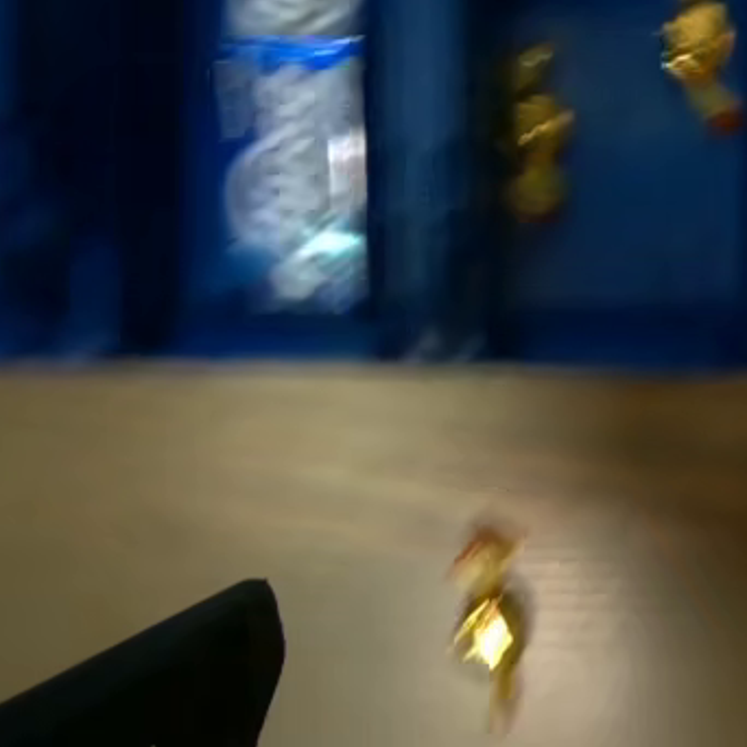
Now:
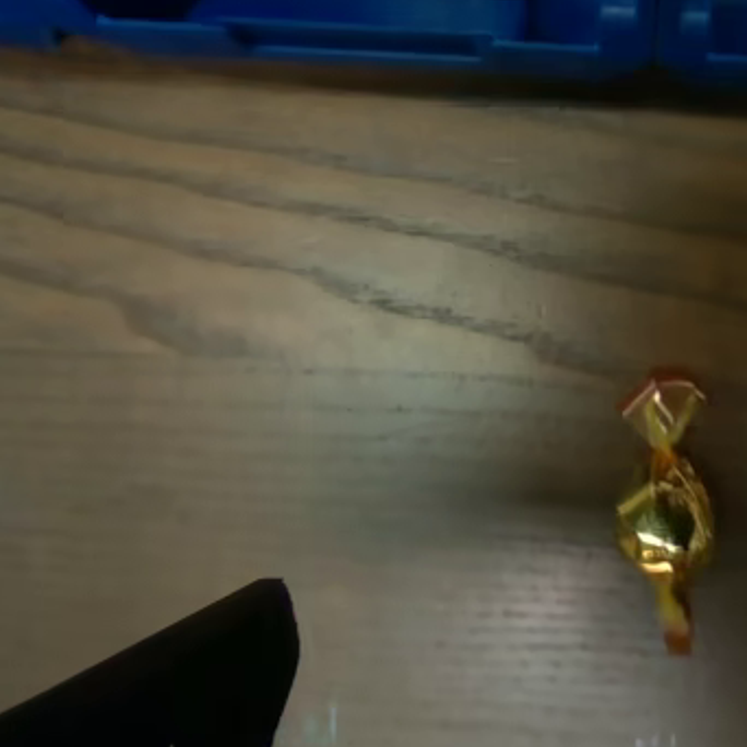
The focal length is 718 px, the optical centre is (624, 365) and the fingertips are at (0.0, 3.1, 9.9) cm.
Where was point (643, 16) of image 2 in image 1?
[445, 341]
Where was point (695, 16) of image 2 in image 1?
[475, 341]
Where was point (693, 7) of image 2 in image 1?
[473, 336]
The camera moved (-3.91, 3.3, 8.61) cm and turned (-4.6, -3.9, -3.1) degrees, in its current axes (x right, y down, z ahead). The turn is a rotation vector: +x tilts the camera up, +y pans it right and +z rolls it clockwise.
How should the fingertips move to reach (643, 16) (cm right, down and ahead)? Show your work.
In image 1: (445, 341)
Lens distortion: small
Without the rotation = (445, 341) rotated by (4.6, 3.9, 3.1) degrees = (498, 275)
Disparity in y = 275 − 16 = 259 px
Pixels from centre = 275 − 365 = -90 px
Depth = (focal length × move down − pixels from centre × move ahead) ÷ disparity = (718 × 3.3 − (-90) × 8.61) ÷ 259 = (2369.4 − (-774.9)) ÷ 259 = 3144.3 ÷ 259 = 12.1 cm
Right of the camera = (x − centre x) × depth ÷ focal length = (643 − 624) × 12.1 ÷ 718 = 0.3 cm
Down from the camera = (y − centre y) × depth ÷ focal length = (16 − 365) × 12.1 ÷ 718 = -5.9 cm
Offset = (right, down, depth) − fingertips = (0.3, -5.9, 12.1) − (0.0, 3.1, 9.9) = (0.3, -9.0, 2.2) cm
If I closed now, would that point be between the fingertips? no
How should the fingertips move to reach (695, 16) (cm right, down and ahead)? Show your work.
In image 1: (475, 341)
Lens distortion: small
Without the rotation = (475, 341) rotated by (4.6, 3.9, 3.1) degrees = (528, 277)
Disparity in y = 277 − 16 = 261 px
Pixels from centre = 277 − 365 = -88 px
Depth = (focal length × move down − pixels from centre × move ahead) ÷ disparity = (718 × 3.3 − (-88) × 8.61) ÷ 261 = (2369.4 − (-757.68)) ÷ 261 = 3127.08 ÷ 261 = 12.0 cm
Right of the camera = (x − centre x) × depth ÷ focal length = (695 − 624) × 12.0 ÷ 718 = 1.2 cm
Down from the camera = (y − centre y) × depth ÷ focal length = (16 − 365) × 12.0 ÷ 718 = -5.8 cm
Offset = (right, down, depth) − fingertips = (1.2, -5.8, 12.0) − (0.0, 3.1, 9.9) = (1.2, -8.9, 2.1) cm
If I closed now, would that point be between the fingertips? no
